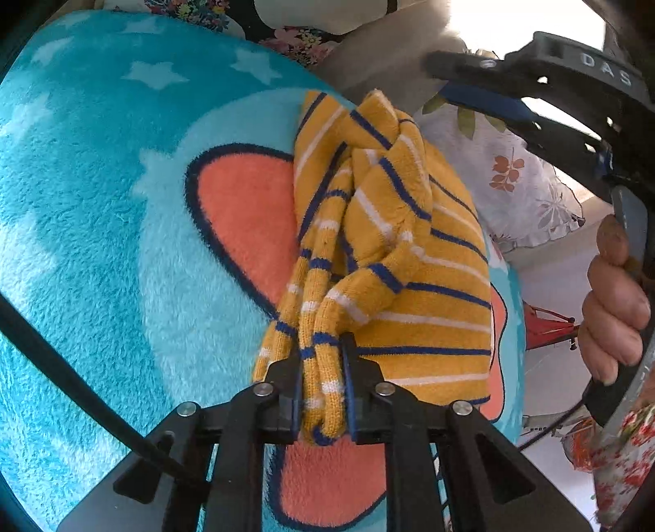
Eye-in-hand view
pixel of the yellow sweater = x=430, y=311
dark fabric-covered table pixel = Not visible
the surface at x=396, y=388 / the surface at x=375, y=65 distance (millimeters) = 355
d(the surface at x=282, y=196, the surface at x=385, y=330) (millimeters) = 103
